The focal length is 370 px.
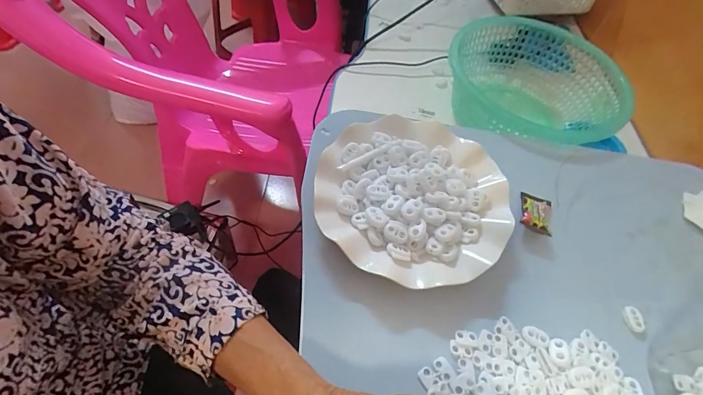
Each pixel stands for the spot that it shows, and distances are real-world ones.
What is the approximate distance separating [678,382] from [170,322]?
39.7cm

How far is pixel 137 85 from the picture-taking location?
547mm

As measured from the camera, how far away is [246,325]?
0.26 metres

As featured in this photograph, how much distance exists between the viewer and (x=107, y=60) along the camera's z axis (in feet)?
1.74

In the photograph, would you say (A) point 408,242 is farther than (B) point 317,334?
Yes

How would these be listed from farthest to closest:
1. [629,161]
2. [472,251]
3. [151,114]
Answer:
1. [151,114]
2. [629,161]
3. [472,251]

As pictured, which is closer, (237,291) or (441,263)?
(237,291)

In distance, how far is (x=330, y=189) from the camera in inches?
13.52

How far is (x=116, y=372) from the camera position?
35.2 centimetres

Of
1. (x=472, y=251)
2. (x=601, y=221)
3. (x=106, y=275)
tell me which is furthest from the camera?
(x=601, y=221)

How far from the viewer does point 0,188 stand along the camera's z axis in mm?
202

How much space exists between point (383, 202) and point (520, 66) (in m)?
0.42

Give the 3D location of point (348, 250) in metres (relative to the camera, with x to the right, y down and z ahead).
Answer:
(-0.002, 0.043, 0.307)

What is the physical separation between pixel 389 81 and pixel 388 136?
0.947 feet

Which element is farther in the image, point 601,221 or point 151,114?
point 151,114

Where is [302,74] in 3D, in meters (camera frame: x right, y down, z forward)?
(-0.134, -0.338, 1.025)

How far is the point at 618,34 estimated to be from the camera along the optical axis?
2.182 ft

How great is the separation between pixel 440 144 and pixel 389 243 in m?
0.13

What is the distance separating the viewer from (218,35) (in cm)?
148.2

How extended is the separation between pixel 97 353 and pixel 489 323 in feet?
1.14

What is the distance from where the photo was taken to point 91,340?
1.109ft

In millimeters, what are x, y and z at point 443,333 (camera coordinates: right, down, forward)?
(74, 110, 301)

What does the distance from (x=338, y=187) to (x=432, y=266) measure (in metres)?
0.11
